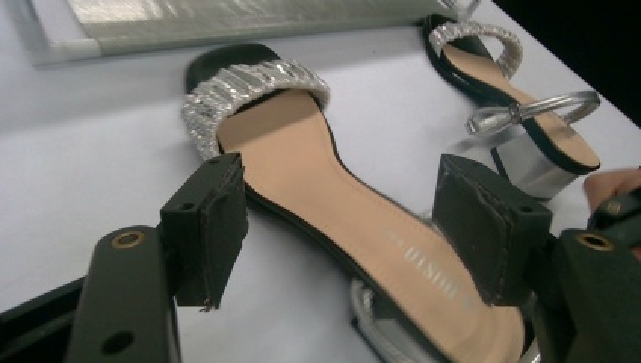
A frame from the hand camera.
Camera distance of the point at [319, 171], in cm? 19.3 cm
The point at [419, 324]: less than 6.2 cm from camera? nope
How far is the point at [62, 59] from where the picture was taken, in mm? 192 mm
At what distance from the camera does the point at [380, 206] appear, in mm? 181 mm
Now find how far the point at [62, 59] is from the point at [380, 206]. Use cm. 20.5 cm
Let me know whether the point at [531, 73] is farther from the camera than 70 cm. nope
